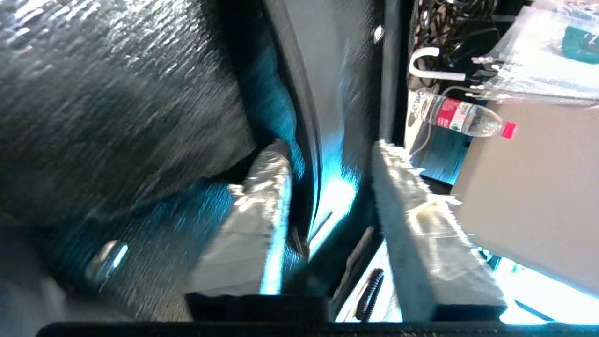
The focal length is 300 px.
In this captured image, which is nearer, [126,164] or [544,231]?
[126,164]

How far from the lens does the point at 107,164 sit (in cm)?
18.0

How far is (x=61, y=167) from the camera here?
161 mm

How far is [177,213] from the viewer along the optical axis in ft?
0.774

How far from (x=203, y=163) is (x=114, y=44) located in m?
0.102

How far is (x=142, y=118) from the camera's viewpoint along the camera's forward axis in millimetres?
187

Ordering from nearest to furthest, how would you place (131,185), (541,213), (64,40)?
(64,40)
(131,185)
(541,213)

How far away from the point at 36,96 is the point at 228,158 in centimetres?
13.4

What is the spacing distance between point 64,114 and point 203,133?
0.089 metres

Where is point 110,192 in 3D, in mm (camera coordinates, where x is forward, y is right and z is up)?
(188, -116, -13)

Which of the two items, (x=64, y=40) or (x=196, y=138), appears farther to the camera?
(x=196, y=138)

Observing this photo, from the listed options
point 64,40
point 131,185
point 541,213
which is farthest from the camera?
point 541,213

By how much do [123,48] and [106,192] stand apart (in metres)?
0.085

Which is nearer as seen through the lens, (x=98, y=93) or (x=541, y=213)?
(x=98, y=93)

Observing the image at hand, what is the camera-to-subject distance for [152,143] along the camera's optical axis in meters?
0.199

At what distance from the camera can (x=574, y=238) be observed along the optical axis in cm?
61.9

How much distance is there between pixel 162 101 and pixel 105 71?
0.037m

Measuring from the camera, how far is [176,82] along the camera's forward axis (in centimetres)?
19.6

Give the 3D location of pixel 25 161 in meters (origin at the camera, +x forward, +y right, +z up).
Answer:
(0.147, -0.132, 0.005)

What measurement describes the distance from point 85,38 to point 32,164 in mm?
68

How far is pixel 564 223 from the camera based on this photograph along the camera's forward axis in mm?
628

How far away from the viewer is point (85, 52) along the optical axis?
0.494 ft

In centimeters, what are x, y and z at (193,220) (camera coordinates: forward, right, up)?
(24.9, -8.6, -4.0)
